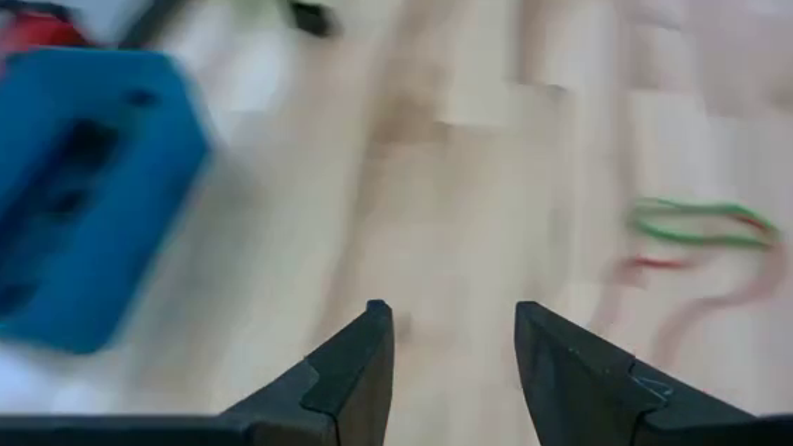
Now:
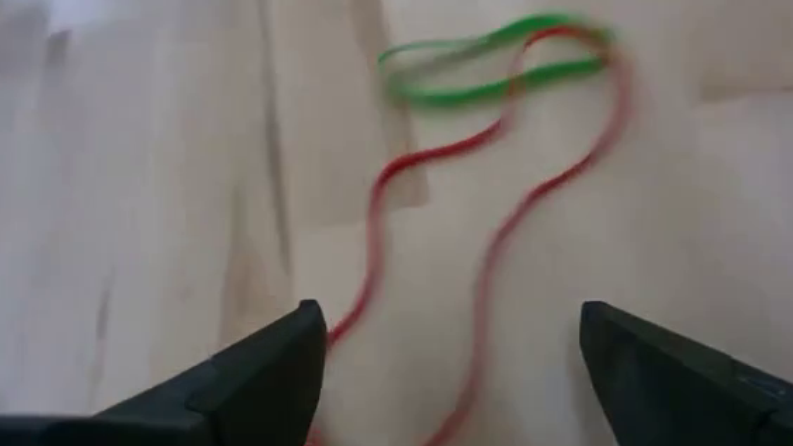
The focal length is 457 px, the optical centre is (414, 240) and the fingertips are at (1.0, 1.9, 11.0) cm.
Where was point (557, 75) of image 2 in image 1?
[732, 243]
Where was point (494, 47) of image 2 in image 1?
[699, 213]
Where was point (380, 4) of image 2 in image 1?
[635, 160]
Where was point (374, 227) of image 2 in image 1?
[611, 290]
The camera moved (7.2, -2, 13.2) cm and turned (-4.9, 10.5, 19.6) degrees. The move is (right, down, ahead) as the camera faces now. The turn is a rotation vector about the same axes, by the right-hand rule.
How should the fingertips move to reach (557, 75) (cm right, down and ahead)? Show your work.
In image 1: (732, 243)
Lens distortion: too large to triangulate
Depth ≈ 14.7 cm
Right of the camera = (x − centre x) × depth ÷ focal length = (557 − 414) × 14.7 ÷ 457 = 4.6 cm
Down from the camera = (y − centre y) × depth ÷ focal length = (75 − 240) × 14.7 ÷ 457 = -5.3 cm
From the fingertips = (right, down, depth) − fingertips = (4.6, -5.3, 14.7) − (1.0, 1.9, 11.0) = (3.6, -7.2, 3.7) cm
Between the fingers? no
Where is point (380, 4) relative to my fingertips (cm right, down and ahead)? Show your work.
In image 1: (635, 160)
Lens distortion: small
With the camera's turn undone = (635, 160) rotated by (4.9, -10.5, -19.6) degrees = (501, 72)
Shift in x = 501 − 380 = 121 px
Pixels from centre = 501 − 414 = 87 px
Depth = (focal length × move right − pixels from centre × move ahead) ÷ shift = (457 × 7.2 − 87 × 13.2) ÷ 121 = (3290.4 − 1148.4) ÷ 121 = 2142 ÷ 121 = 17.7 cm
Right of the camera = (x − centre x) × depth ÷ focal length = (380 − 414) × 17.7 ÷ 457 = -1.3 cm
Down from the camera = (y − centre y) × depth ÷ focal length = (4 − 240) × 17.7 ÷ 457 = -9.1 cm
From the fingertips = (right, down, depth) − fingertips = (-1.3, -9.1, 17.7) − (1.0, 1.9, 11.0) = (-2.3, -11.0, 6.7) cm
Between the fingers? no
